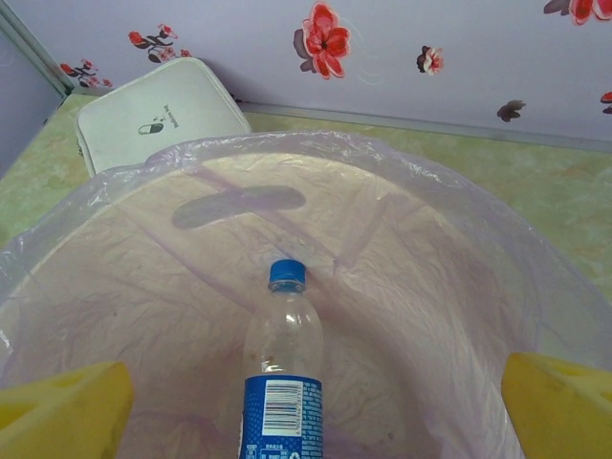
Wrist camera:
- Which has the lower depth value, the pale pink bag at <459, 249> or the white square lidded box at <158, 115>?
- The pale pink bag
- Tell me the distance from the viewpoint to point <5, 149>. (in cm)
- Around 73.7 cm
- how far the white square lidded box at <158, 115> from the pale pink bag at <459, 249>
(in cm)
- Around 51.3 cm
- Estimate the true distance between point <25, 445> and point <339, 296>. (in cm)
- Around 30.2 cm
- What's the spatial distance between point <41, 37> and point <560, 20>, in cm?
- Around 87.2 cm
